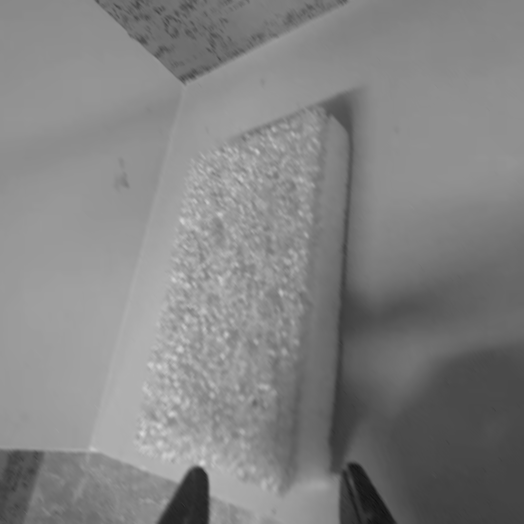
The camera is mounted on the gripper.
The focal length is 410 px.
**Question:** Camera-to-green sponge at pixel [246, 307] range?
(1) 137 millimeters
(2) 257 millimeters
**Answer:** 1

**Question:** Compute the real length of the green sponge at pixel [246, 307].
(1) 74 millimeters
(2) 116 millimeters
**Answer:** 2

